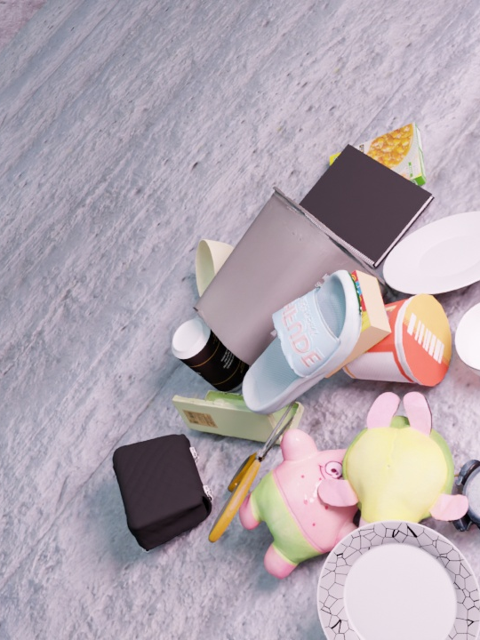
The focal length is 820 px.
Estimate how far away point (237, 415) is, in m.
1.19
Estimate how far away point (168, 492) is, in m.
1.15
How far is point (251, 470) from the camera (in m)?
1.08
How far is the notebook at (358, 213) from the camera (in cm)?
134.6
